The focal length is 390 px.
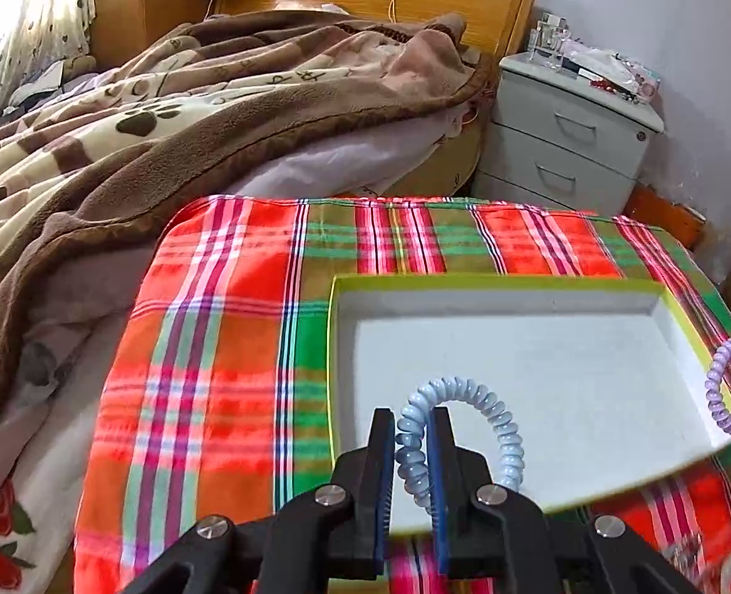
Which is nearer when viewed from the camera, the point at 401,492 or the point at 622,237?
the point at 401,492

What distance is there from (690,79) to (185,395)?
1.480m

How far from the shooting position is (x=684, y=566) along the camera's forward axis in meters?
0.126

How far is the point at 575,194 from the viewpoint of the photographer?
0.822 metres

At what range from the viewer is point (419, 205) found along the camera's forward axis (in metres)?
0.356

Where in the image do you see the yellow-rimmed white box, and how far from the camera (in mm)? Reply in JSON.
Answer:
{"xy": [540, 291], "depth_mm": 259}

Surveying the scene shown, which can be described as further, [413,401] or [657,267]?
[657,267]

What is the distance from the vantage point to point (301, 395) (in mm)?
216

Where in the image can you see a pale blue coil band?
[477,413]

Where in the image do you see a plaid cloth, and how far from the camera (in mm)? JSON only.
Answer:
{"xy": [214, 341], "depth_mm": 235}

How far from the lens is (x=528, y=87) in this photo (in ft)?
2.392

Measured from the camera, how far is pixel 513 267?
301mm

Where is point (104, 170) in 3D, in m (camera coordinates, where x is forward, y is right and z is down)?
(0.422, -0.362, -0.176)

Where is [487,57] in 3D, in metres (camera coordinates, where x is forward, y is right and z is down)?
(0.803, 0.288, -0.613)

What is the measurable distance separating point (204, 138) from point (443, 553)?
1.602ft

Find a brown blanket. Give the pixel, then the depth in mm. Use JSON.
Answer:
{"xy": [120, 140], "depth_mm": 544}

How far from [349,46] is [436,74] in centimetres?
32.5

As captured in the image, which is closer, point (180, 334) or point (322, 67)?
point (180, 334)

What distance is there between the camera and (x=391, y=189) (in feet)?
2.183

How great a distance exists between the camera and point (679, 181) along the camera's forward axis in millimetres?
837
